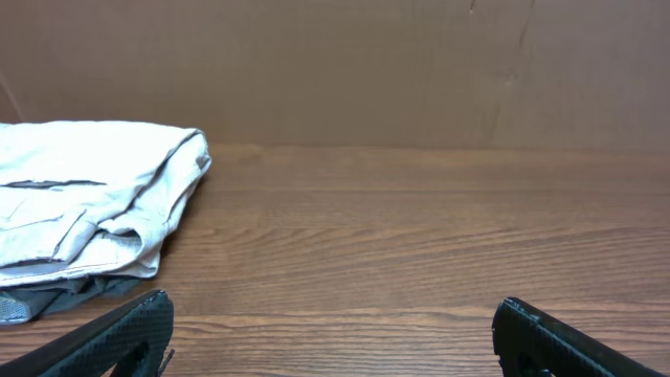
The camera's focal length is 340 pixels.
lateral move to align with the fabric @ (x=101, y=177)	Left 245 millimeters
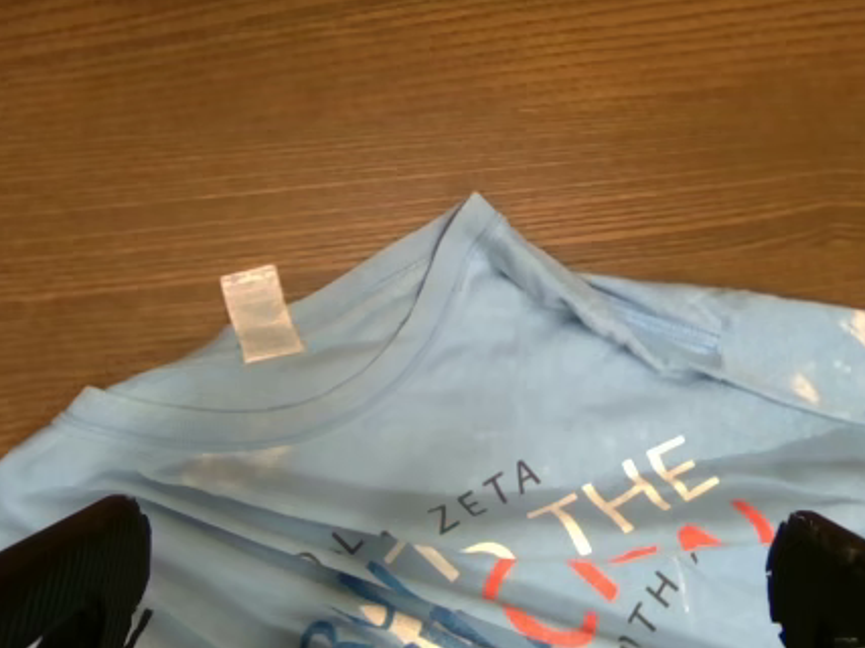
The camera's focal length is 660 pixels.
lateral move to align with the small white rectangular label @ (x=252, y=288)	Left 102 millimeters
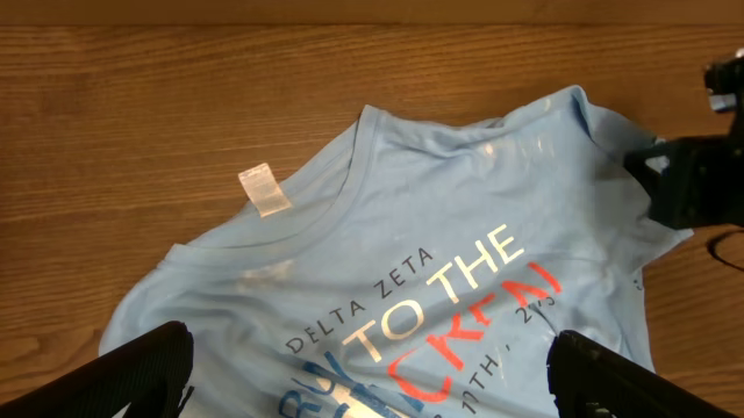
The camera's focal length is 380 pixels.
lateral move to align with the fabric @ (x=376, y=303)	Right 3 millimeters
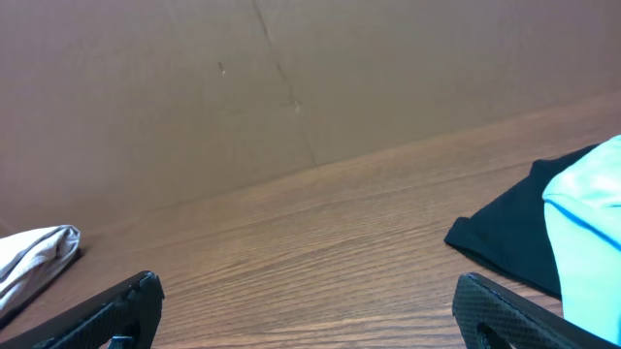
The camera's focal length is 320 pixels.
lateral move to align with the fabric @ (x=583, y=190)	Right 278 millimeters
